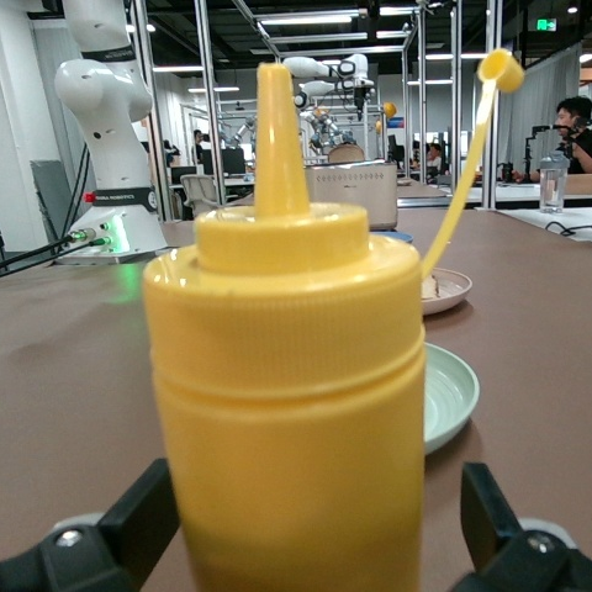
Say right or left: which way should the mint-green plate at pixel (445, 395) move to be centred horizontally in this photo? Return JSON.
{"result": "left"}
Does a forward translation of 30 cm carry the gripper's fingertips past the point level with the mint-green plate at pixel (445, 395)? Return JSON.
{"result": true}
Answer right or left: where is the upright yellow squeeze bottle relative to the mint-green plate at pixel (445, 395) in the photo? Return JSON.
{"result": "left"}
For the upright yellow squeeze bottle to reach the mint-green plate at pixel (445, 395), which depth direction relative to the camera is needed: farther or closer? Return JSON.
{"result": "farther"}
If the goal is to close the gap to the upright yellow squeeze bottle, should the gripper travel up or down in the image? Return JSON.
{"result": "up"}
